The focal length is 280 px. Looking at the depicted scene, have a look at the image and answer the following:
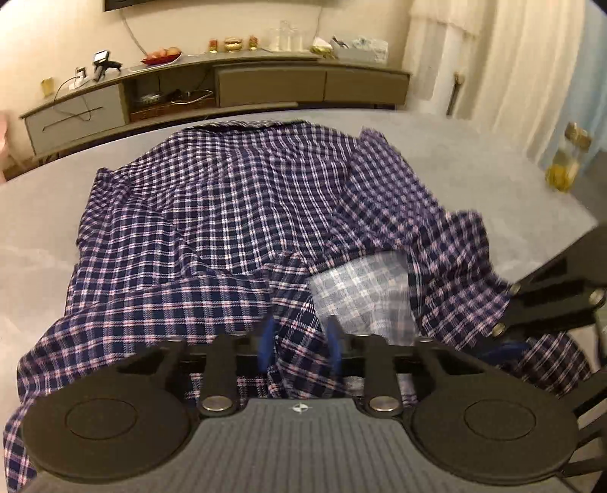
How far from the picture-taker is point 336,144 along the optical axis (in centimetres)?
36.7

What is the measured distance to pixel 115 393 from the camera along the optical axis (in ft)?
0.197

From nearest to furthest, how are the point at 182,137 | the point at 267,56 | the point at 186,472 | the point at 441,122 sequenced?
the point at 186,472 < the point at 182,137 < the point at 441,122 < the point at 267,56

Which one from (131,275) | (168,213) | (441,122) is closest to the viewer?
(131,275)

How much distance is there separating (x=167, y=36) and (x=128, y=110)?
54.6 centimetres

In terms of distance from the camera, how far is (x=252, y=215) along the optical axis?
0.820 feet

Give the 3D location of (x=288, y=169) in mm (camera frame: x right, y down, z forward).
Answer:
(-12, -95, 304)

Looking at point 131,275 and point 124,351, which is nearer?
point 124,351

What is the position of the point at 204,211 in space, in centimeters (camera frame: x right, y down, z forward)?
(-8.9, -4.2, 25.7)

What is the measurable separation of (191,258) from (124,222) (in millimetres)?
86

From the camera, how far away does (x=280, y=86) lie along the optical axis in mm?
1376

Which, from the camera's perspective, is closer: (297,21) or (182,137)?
(182,137)

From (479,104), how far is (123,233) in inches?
88.94

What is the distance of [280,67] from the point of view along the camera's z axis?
1.296 metres

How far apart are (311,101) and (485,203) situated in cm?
144.2

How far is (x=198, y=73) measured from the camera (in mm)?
1309

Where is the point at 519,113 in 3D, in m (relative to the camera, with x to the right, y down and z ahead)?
(1.468, -0.953, 1.304)

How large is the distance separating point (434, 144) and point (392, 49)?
1.905 meters

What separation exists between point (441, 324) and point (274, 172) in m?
0.218

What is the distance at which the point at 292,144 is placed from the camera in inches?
13.66

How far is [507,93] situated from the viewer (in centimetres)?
131.2

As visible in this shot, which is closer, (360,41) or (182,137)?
(182,137)

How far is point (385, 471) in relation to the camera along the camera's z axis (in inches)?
1.81
